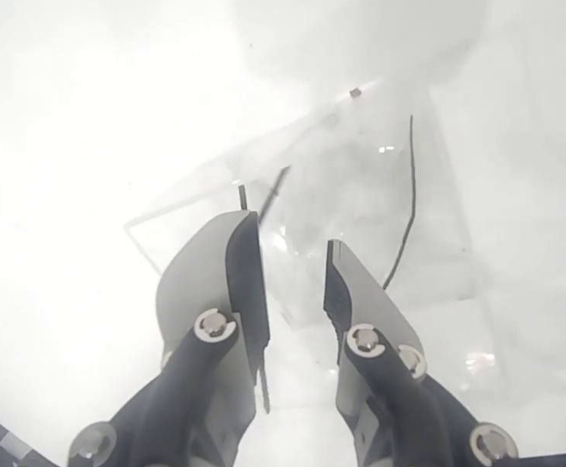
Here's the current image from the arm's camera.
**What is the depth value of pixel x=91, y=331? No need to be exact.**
233 millimetres

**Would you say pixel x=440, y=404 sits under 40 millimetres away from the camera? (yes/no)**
no

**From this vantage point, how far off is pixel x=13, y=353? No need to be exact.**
283 millimetres

